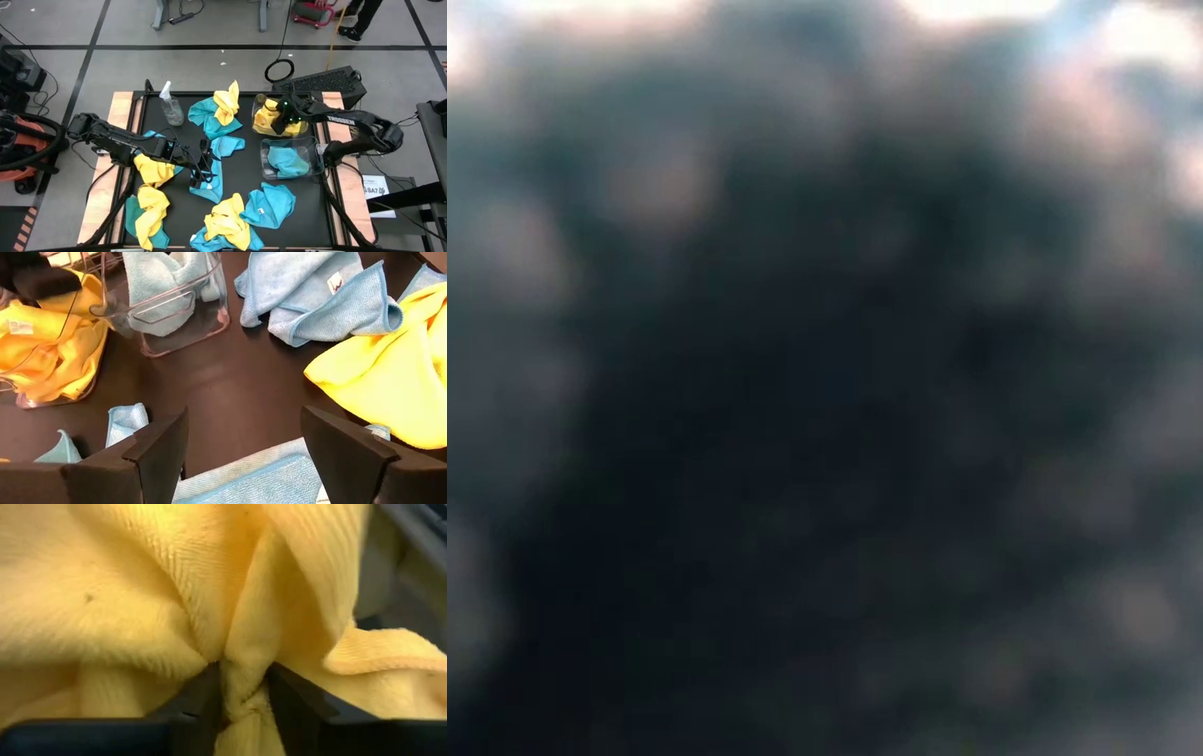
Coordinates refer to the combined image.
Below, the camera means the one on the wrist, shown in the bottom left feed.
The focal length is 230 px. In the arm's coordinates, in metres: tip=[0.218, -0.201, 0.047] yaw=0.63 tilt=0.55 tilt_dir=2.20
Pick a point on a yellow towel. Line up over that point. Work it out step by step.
Yellow towel: pixel (209, 587)
Spot straight below the gripper: (246, 670)
Error right in the image: about -0.017 m
Error up in the image: about 0.034 m
Image right, in the arm's axes = (cos(yaw), sin(yaw)) = (cos(0.63), sin(0.63)) = (0.808, 0.589)
Image up, in the arm's axes = (-sin(yaw), cos(yaw)) = (-0.589, 0.808)
Move = error right * image right + error up * image up = -0.017 * (0.808, 0.589) + 0.034 * (-0.589, 0.808) = (-0.034, 0.017) m
Target = tip + move = (0.218, -0.201) + (-0.034, 0.017) = (0.184, -0.184) m
Distance to move = sqrt((-0.034)^2 + 0.017^2) = 0.038 m
Lined up already (within 0.02 m)? 0.038 >= 0.02, so no
